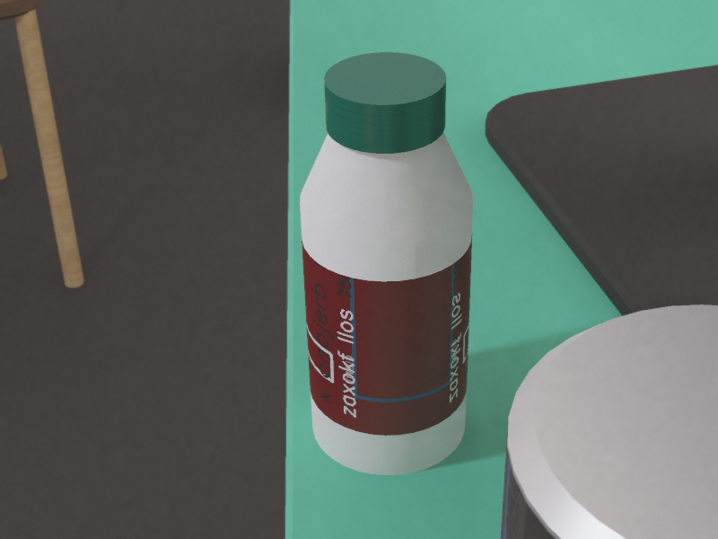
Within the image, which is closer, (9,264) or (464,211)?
(464,211)

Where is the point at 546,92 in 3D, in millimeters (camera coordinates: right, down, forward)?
(79, -75, 520)

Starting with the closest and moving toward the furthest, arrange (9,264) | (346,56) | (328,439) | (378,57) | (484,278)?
1. (378,57)
2. (328,439)
3. (484,278)
4. (346,56)
5. (9,264)

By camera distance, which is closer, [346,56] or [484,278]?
[484,278]

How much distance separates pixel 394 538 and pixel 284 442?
1224 mm

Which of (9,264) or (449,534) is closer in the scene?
(449,534)

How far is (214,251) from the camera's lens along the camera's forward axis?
1902 millimetres

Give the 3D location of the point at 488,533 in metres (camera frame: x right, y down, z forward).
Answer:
(0.034, 0.070, 0.326)

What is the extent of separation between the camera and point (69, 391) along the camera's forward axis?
162.9 cm

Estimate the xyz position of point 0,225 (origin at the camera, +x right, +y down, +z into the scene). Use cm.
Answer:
(-57.8, -7.0, 197.7)

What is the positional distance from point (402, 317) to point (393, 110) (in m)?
0.06

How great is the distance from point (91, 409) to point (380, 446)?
1314mm

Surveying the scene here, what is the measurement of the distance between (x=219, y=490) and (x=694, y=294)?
1136 mm

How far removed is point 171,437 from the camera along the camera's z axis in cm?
154.8

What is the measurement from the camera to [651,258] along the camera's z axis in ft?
1.36

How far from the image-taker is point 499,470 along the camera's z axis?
346 millimetres

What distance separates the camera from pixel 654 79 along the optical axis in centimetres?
52.8

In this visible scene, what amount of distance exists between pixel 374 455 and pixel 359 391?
0.075 feet

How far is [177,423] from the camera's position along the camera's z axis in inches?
61.83

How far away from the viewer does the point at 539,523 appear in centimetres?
18.7

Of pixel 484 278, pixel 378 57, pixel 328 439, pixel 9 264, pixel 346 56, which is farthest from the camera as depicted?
pixel 9 264

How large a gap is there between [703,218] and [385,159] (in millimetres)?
179

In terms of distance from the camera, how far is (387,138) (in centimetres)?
29.4
